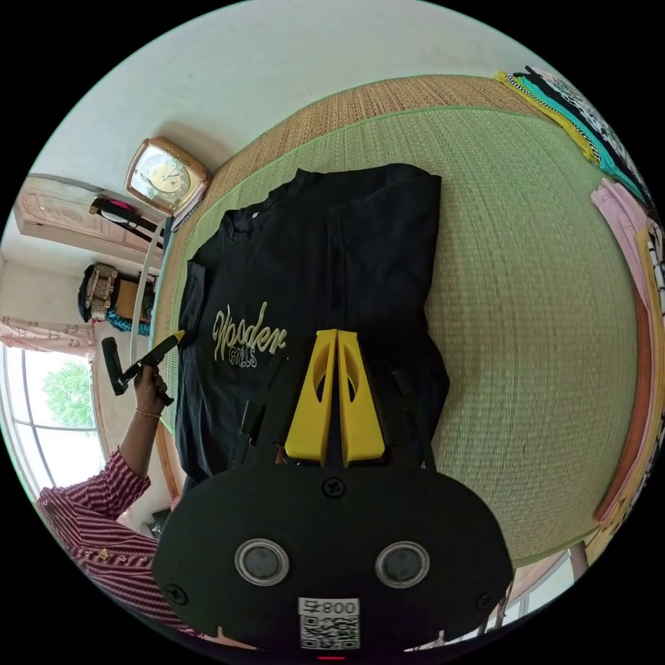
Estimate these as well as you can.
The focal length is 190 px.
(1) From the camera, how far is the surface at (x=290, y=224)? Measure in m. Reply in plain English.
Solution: It's 0.307 m away.
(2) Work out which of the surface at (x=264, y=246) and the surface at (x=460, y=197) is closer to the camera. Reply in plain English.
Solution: It's the surface at (x=460, y=197).
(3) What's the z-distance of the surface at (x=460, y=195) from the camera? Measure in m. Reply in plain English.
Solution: 0.188 m or so.
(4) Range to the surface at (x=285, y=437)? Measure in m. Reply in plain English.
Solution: 0.063 m, roughly.
